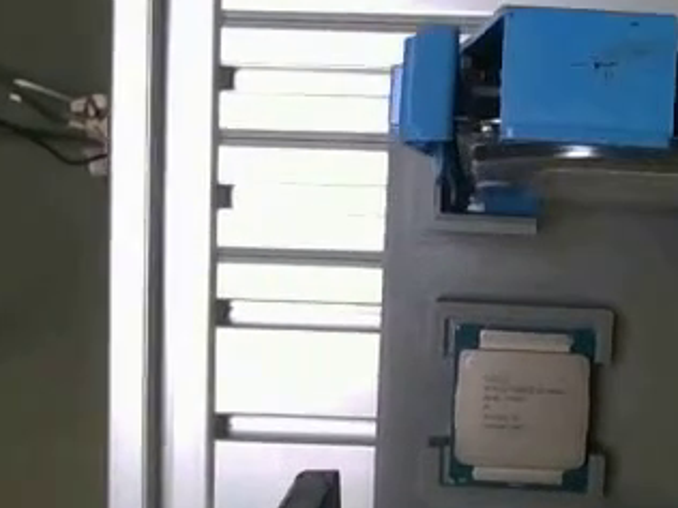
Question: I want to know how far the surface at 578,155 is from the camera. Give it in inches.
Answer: 5.2in from the camera.

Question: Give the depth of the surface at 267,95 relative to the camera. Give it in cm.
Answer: Roughly 29.4cm from the viewpoint.

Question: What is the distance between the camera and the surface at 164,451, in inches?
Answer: The depth is 12.2in.

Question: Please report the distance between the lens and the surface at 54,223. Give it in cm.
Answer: Its depth is about 118.0cm.

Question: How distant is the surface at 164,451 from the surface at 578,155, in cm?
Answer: It comes to 22.1cm.

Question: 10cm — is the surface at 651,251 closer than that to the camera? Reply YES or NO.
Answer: NO

